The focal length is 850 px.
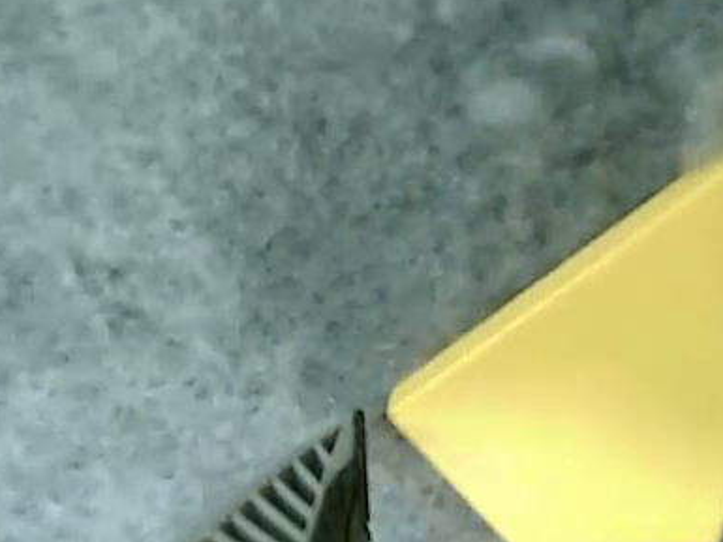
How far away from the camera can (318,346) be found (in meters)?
0.12

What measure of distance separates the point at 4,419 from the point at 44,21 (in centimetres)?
5.9

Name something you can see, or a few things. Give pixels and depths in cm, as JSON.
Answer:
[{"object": "triangle", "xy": [635, 392], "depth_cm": 10.0}]

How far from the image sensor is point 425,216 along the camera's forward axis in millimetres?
114

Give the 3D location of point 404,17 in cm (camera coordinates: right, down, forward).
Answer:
(0.5, -3.1, 10.6)

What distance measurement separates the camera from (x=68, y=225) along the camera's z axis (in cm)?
12.2

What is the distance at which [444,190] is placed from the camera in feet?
0.37

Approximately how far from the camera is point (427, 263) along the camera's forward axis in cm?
11.6

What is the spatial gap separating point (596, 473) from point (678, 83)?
5.0 centimetres

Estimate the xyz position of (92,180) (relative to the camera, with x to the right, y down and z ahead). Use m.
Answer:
(-0.035, -0.012, 0.119)

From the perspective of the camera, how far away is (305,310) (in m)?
0.12

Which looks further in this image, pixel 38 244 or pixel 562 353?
pixel 38 244

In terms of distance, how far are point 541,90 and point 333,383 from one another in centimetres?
5.0

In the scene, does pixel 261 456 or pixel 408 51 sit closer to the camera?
pixel 408 51

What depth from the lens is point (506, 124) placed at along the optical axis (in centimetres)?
10.8

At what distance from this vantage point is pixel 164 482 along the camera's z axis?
0.439 ft
